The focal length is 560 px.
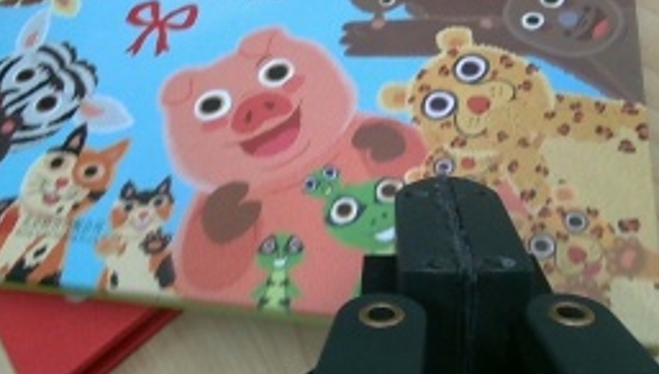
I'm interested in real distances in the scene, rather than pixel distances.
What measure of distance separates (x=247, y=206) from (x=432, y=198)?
5.2 cm

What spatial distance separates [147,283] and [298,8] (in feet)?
0.277

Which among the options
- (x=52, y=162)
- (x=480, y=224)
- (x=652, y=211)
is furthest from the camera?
(x=52, y=162)

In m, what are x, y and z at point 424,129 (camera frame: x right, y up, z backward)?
(0.022, 0.013, -0.129)

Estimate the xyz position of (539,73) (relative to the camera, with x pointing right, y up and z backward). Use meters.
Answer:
(0.051, 0.028, -0.129)

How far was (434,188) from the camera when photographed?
0.095 meters

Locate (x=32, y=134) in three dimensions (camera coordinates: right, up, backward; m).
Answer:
(-0.078, 0.014, -0.157)

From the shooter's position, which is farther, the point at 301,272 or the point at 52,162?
the point at 52,162

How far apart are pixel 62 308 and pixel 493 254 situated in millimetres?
109

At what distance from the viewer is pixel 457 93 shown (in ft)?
0.433

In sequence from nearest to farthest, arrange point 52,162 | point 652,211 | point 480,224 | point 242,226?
1. point 480,224
2. point 652,211
3. point 242,226
4. point 52,162

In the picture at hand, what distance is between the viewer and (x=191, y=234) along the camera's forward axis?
129mm

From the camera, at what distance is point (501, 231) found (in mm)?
79

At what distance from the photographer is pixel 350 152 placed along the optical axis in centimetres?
13.0

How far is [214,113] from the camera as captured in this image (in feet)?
0.479

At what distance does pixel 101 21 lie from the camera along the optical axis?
17.6 cm

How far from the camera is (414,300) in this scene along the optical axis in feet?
0.228

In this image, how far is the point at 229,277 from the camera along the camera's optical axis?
0.121m

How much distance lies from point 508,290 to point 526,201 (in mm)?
49

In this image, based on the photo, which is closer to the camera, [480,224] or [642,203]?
[480,224]

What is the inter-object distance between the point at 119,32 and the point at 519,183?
0.407 feet

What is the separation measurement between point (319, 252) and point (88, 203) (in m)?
0.060

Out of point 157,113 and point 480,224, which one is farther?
point 157,113
